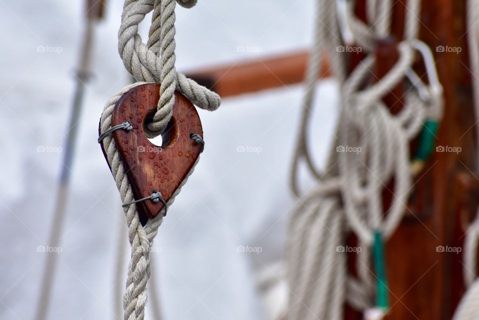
Question: Which one is more distant from the lens: point [466, 226] or the hole in wooden block @ [165, 134]? Tell me briefly.
Answer: Looks like point [466, 226].

Question: Say which is nearer to the lens: the green tape on rope @ [379, 272] or the teardrop-shaped wooden block @ [150, 155]. Tell me briefly.
Answer: The teardrop-shaped wooden block is the nearer one.

Question: Point [194, 142]: more than 38 cm from the lens or not? (Y/N)
Answer: Y

Question: What's the distance to point [320, 19] from the camera position? Round it. Tell me briefly.
Answer: About 134 cm from the camera.

Question: Need depth of point [164, 15] from the camera. Round it. Tell me briefly.
Answer: About 71 cm.

